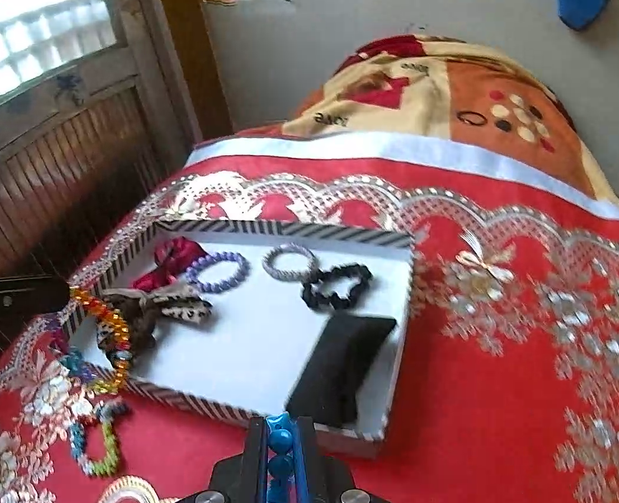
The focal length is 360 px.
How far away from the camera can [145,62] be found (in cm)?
67.1

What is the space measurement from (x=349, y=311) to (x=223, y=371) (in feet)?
0.42

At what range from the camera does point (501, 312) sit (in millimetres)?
316

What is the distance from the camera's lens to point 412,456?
217 mm

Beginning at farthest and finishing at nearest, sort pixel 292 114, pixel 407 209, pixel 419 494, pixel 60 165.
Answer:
pixel 292 114
pixel 60 165
pixel 407 209
pixel 419 494

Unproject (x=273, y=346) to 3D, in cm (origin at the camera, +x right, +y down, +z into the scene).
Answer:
(-3.1, 8.3, 30.8)

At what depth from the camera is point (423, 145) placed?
1.542 feet

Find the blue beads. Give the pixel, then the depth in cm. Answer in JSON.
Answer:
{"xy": [281, 461], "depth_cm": 10.1}

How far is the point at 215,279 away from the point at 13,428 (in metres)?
0.28

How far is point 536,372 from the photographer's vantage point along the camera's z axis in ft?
0.85

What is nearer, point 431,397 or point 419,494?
point 419,494

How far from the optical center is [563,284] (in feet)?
1.11

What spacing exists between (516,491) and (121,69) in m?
0.87

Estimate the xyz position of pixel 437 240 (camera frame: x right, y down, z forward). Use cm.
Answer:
(14.8, -1.7, 40.6)

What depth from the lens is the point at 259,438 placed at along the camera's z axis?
0.315 feet

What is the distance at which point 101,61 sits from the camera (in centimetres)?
56.3

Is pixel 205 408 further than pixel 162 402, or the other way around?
pixel 162 402

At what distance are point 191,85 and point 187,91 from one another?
2.2cm
